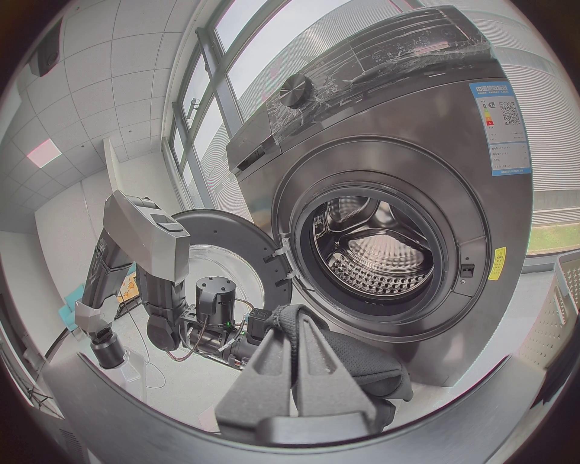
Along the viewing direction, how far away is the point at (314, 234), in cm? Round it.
44 cm
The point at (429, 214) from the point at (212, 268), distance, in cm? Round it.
45 cm
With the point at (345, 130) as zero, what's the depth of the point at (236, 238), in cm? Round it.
17 cm
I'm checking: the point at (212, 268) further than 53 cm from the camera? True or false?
False
